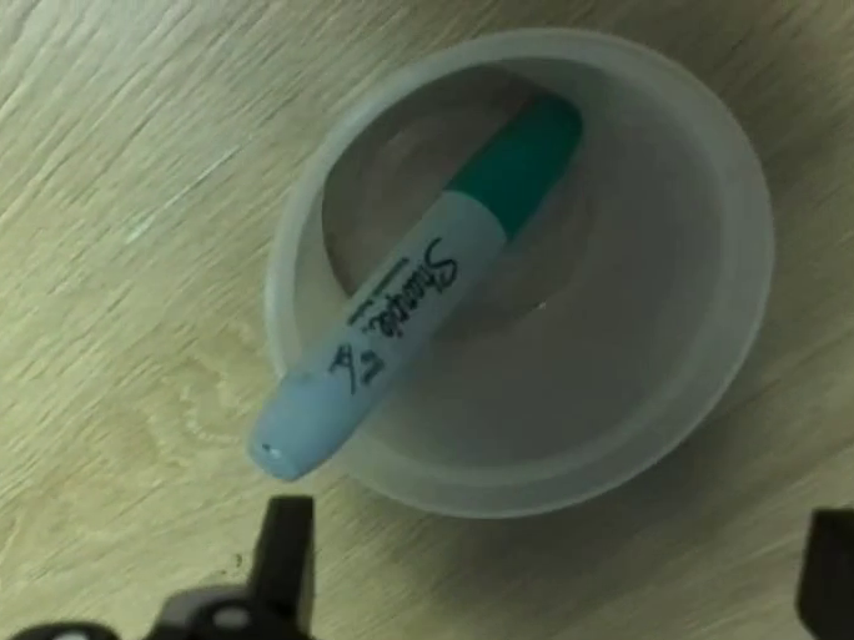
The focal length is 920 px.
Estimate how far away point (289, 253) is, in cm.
26.2
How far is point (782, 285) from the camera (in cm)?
30.6
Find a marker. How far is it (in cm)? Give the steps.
Pixel: (413, 292)
Edge pixels: (386, 260), (449, 314)
Apparent span = sqrt((449 - 386)**2 + (314 - 260)**2) = 83 px
True span ~ 2.2 cm
Distance from the camera = focal length * true span / apparent span = 920 * 2.2 / 83 = 24.4 cm
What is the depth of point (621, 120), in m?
0.258
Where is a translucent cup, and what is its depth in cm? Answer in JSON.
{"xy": [623, 362], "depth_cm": 28.8}
